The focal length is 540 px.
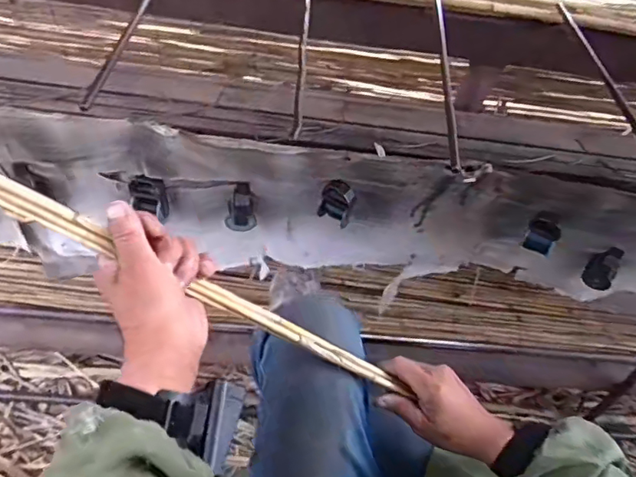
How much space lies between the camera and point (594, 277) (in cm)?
93.5

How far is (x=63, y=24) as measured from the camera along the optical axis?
863 mm

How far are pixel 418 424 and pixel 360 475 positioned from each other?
0.072m

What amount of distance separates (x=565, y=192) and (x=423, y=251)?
253 millimetres

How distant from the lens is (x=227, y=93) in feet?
2.237

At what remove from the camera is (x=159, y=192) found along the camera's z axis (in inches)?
31.31

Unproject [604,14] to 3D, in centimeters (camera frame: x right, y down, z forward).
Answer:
(42.0, -32.8, 78.7)

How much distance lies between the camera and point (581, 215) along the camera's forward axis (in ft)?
2.792

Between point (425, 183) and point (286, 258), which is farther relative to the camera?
point (286, 258)

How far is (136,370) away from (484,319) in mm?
1052

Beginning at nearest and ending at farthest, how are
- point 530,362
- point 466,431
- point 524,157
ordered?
point 466,431, point 524,157, point 530,362

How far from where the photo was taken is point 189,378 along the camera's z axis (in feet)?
1.235

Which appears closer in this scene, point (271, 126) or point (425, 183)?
point (271, 126)

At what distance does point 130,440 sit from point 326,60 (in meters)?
0.713

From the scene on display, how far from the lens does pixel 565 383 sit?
1.230 meters

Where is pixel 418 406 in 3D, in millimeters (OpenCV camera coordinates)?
(96, 159, 514)

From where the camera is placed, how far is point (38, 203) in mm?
360

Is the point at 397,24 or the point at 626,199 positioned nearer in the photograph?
the point at 397,24

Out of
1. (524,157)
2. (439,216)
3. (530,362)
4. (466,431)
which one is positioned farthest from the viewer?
(530,362)

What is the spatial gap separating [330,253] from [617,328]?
0.835 metres

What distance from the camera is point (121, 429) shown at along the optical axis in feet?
1.052

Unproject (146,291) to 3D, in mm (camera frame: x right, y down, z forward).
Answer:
(-114, 35, 364)

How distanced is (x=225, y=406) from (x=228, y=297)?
0.269 feet
